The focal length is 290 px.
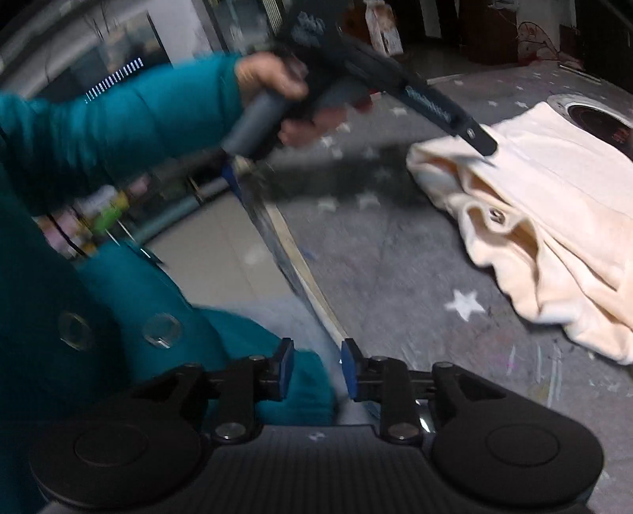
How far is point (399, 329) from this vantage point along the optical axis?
0.589 feet

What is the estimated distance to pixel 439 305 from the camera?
181 millimetres

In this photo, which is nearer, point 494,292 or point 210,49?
point 494,292

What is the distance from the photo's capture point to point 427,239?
217mm

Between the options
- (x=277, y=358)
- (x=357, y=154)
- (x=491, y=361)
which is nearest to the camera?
(x=277, y=358)

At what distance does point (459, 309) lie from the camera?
0.574 ft

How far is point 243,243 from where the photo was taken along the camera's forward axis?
52.71 inches

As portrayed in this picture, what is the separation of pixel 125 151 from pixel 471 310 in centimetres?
33.3

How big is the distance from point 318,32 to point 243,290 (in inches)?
42.58

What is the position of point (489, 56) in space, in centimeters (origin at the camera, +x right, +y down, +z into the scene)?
(214.9, -268.9, 241.5)

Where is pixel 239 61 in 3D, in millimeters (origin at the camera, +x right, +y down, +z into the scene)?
(-68, -189, 206)

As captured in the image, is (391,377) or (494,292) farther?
(494,292)

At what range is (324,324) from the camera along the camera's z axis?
0.199m

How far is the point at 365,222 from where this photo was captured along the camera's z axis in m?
0.245

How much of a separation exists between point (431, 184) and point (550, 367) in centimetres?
18.0

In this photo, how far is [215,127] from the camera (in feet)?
0.779

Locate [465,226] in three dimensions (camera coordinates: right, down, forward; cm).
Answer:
(10.8, -3.4, 19.3)

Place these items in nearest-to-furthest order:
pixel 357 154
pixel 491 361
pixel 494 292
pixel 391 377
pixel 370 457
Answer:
1. pixel 370 457
2. pixel 391 377
3. pixel 491 361
4. pixel 494 292
5. pixel 357 154

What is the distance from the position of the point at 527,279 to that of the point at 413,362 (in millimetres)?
102

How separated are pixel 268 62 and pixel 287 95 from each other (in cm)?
3.5

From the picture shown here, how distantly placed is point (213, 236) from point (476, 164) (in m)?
1.388

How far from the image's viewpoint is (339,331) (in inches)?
7.51

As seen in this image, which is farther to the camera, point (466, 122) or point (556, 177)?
point (556, 177)
